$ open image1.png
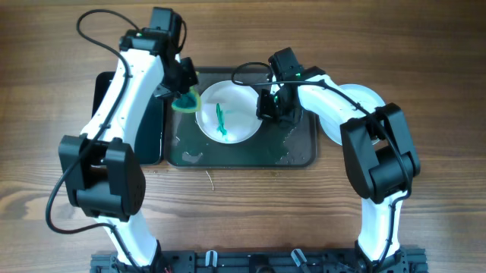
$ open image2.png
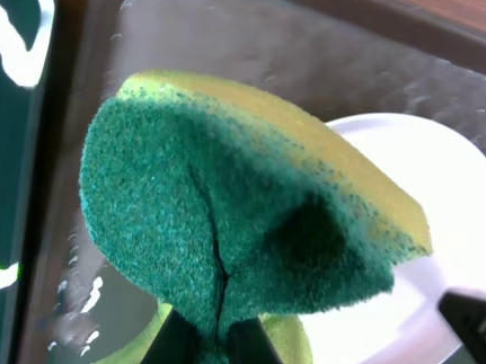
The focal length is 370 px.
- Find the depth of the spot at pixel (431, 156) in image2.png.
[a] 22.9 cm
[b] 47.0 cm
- a
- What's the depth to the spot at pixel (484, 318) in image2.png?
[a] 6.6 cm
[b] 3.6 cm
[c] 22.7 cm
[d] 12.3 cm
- c
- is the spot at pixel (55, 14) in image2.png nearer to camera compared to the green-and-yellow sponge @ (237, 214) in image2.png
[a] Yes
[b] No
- b
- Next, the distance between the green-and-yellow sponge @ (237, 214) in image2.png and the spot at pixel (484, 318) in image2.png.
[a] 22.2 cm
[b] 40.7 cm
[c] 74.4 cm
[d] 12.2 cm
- a
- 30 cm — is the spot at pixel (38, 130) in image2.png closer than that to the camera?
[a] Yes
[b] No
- a
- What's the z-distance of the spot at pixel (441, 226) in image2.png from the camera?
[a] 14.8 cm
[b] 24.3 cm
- b
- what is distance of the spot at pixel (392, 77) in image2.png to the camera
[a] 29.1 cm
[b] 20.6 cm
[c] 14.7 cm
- b
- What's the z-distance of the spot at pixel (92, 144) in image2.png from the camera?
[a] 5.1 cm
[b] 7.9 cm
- b
